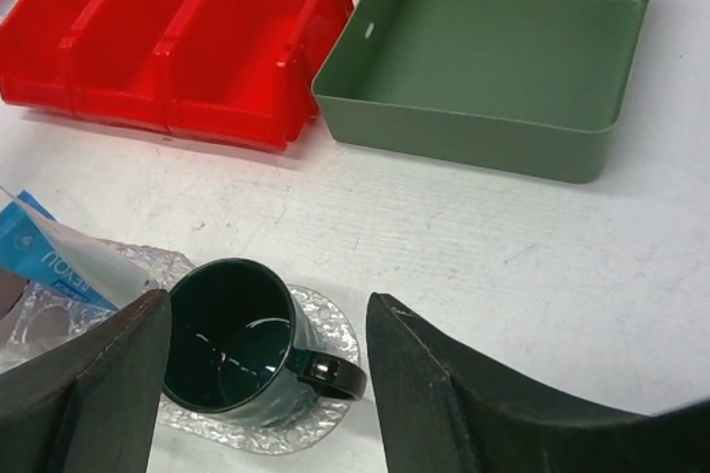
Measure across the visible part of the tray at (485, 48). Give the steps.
True size: about 20.4 cm
Opposite edges: (356, 8), (632, 57)
Size in the image = sqrt((632 - 356)^2 + (57 - 8)^2) = 280 px
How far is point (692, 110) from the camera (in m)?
0.36
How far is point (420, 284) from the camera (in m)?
0.36
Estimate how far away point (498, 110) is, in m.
0.41
